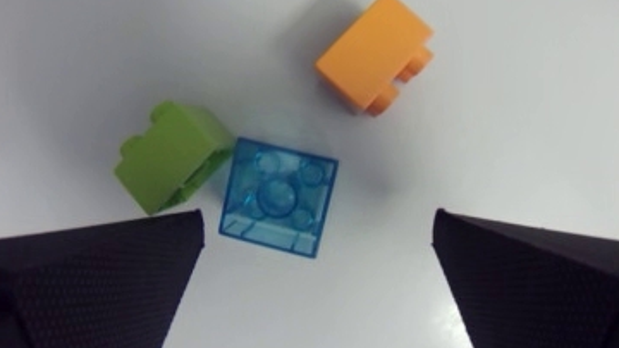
Input: For a 6cm opening, is the translucent blue brick seen at (282, 180) narrow enough?
Output: yes
Input: Now find how far the green brick seen at (172, 157) is from the translucent blue brick seen at (282, 180). (in centimetres) A rough figure will do.
Output: Roughly 3cm in a straight line.
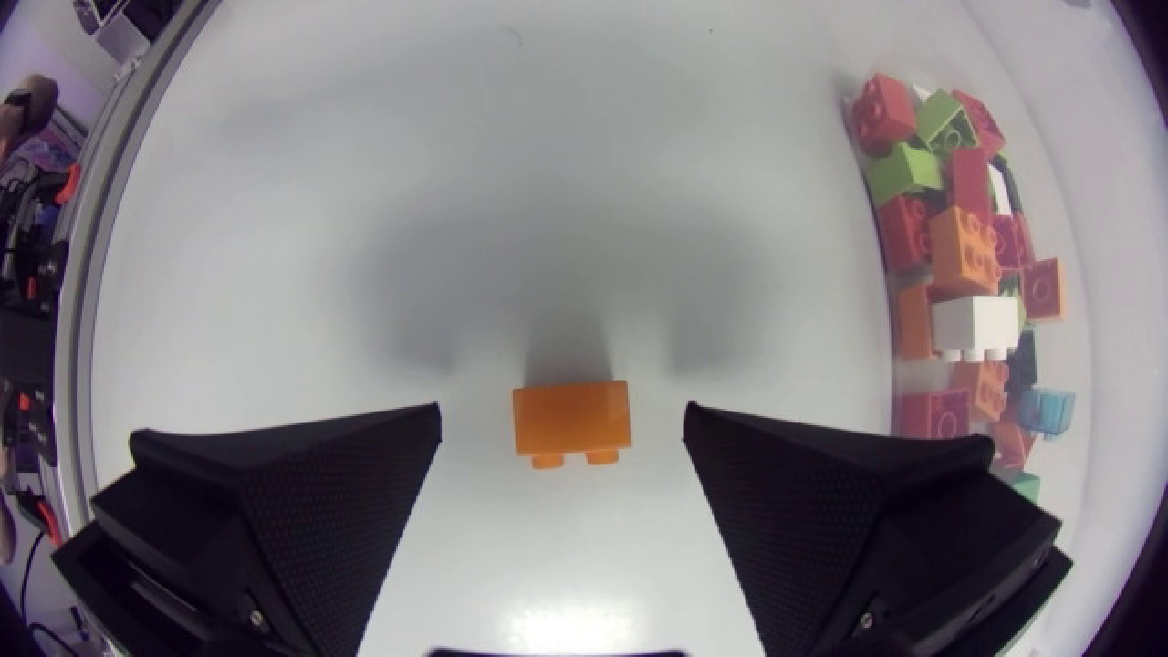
Input: Now find how far the green brick seen at (906, 172) is from the orange brick seen at (570, 417). (in centimetres) A rough figure will do.
Output: Roughly 17cm in a straight line.
